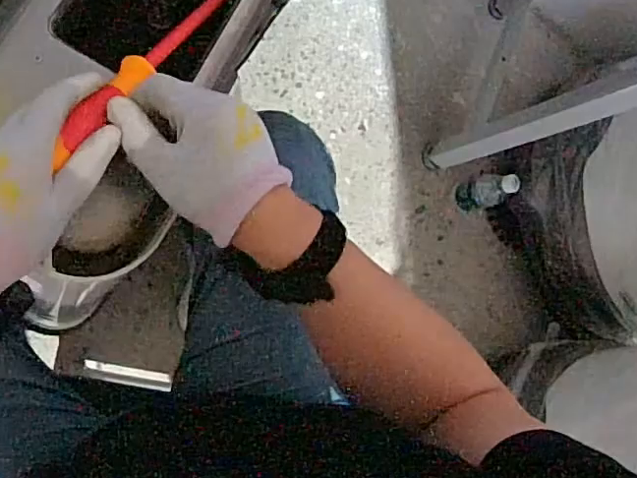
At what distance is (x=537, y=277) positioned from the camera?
47.90 inches

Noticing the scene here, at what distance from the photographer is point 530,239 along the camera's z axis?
1212mm

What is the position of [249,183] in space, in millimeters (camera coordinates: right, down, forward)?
(-40, -32, 354)

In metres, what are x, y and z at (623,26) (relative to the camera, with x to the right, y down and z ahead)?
(0.918, -0.560, 1.522)

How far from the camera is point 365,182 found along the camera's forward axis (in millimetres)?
1167

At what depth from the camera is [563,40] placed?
1.432 meters

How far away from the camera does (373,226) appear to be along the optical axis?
3.803 feet

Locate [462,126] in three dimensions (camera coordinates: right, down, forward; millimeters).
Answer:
(319, -231, 1275)

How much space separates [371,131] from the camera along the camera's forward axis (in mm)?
1184

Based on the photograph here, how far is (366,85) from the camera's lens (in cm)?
119.0

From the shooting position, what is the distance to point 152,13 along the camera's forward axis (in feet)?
1.512

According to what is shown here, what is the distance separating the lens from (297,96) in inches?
43.89
